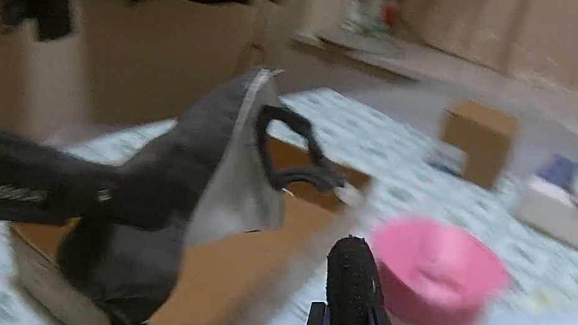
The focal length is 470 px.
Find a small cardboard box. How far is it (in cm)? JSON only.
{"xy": [478, 135], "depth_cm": 74.5}
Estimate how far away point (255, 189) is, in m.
0.234
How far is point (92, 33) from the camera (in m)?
1.308
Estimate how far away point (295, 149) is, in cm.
56.9
